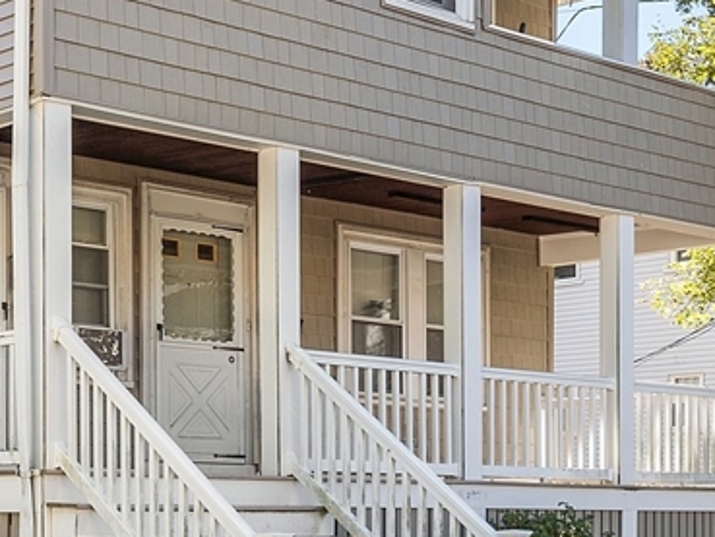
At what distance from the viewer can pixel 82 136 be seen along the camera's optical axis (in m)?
12.8

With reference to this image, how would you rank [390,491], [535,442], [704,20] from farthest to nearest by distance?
[704,20], [535,442], [390,491]

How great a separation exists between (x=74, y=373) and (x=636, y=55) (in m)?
6.78

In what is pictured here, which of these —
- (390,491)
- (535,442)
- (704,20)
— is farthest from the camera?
(704,20)

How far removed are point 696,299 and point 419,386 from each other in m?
11.0

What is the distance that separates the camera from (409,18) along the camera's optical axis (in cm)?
1305

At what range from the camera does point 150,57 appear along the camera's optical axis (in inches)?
434

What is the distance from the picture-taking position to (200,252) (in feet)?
47.9

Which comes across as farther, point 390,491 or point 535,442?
point 535,442

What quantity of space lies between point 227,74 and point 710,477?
6290 millimetres

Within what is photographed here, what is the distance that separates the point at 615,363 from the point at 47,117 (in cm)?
610

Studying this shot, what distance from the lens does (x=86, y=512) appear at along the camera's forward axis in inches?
401

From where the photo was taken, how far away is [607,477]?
14456mm

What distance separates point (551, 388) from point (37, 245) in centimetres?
523

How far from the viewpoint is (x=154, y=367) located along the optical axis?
45.7 ft

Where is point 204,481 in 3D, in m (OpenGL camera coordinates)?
(-0.80, -1.11, -9.46)

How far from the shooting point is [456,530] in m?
10.9

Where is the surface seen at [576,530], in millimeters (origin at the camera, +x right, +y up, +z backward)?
(1568, -1874, -13302)

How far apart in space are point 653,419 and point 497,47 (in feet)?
11.5

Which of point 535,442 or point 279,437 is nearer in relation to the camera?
point 279,437

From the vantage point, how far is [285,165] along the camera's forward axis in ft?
39.3

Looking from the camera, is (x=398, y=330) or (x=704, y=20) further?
(x=704, y=20)

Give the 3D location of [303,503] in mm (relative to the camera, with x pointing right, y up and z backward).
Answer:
(-352, -1484, -11578)
